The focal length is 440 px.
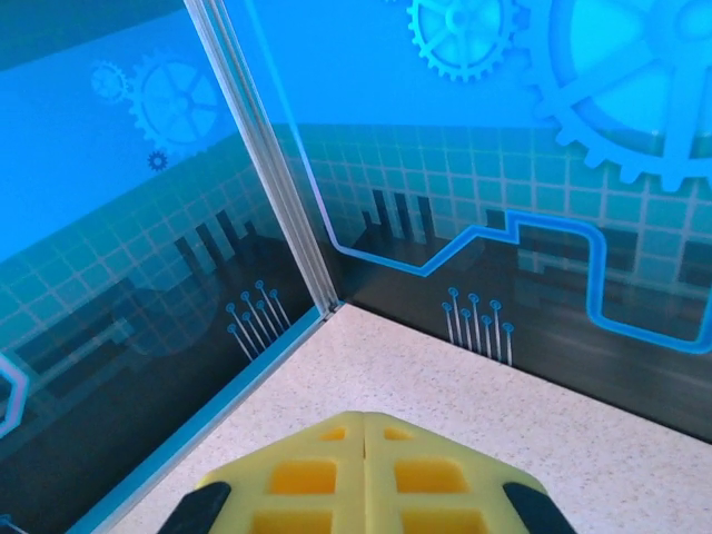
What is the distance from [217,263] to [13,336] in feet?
1.023

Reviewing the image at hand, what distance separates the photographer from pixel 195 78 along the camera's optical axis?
68.0 centimetres

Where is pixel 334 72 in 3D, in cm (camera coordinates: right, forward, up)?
(-3.2, 59.8, 27.4)

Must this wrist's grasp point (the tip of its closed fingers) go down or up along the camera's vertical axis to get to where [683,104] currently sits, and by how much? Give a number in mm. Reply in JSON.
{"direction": "up", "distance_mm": 176}

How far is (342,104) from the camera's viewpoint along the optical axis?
0.623 metres

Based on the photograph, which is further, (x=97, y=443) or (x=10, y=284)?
(x=97, y=443)

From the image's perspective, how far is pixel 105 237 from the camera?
2.103 ft

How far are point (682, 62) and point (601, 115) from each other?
0.072 metres

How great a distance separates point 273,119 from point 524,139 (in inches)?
17.47

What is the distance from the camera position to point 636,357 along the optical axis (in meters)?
0.544

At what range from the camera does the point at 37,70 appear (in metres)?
0.539

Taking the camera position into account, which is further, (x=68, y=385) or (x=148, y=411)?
(x=148, y=411)

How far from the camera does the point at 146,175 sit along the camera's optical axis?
66.3 cm

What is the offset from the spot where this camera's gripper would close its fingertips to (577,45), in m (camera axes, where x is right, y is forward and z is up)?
(0.197, 0.296, 0.239)

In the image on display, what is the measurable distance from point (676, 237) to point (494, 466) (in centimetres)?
47.4

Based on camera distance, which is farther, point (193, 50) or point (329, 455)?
point (193, 50)

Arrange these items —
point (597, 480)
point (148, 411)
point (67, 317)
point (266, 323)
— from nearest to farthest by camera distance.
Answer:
point (597, 480) < point (67, 317) < point (148, 411) < point (266, 323)

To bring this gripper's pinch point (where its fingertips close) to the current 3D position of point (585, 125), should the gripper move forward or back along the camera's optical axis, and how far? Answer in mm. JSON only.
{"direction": "forward", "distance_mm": 332}

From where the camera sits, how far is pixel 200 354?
0.807 meters

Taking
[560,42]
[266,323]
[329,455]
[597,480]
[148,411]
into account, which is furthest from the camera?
[266,323]

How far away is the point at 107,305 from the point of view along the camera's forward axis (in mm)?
666

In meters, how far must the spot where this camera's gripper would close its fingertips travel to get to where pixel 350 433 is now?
0.015

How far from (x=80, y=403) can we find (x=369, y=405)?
17.91 inches

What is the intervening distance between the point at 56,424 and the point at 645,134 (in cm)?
84.2

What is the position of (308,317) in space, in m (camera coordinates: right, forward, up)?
(-0.109, 0.978, -0.103)

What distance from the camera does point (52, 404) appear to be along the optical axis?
64.2 cm

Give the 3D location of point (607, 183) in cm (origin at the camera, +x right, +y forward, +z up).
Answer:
(25.7, 44.3, 9.1)
